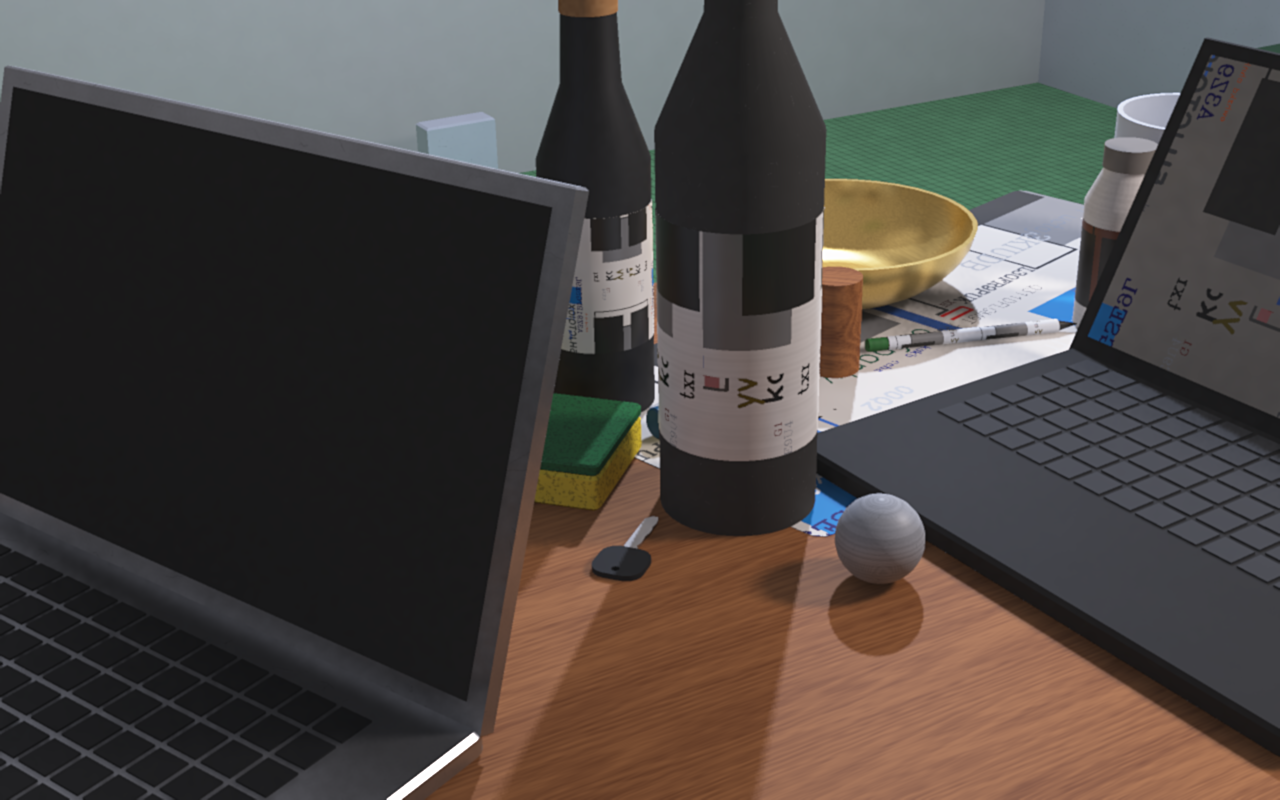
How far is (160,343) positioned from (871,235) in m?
0.535

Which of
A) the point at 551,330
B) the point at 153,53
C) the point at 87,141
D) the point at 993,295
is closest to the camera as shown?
the point at 551,330

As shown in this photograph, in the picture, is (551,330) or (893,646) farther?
(893,646)

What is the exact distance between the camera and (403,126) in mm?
3466

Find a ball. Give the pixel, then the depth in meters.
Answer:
(879, 538), 0.706 meters

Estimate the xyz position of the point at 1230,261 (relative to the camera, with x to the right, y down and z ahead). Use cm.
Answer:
(31.0, -7.3, 86.0)

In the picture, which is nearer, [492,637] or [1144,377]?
[492,637]

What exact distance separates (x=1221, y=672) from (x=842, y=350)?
1.075ft

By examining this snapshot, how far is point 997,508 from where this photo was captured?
76.3 cm

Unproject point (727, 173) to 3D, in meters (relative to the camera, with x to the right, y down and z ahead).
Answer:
(0.037, -0.096, 0.693)

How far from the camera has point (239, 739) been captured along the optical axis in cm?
61.7

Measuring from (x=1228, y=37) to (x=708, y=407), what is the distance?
3.281 m

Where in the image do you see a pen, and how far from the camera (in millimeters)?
(965, 335), 962 millimeters

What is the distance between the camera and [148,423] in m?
0.717

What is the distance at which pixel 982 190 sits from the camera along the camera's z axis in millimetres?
3462

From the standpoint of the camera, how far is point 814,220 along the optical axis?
2.359 ft

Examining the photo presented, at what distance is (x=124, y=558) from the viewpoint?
73.0cm

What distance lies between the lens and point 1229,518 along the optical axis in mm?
748

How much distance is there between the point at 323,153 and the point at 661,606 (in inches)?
9.49
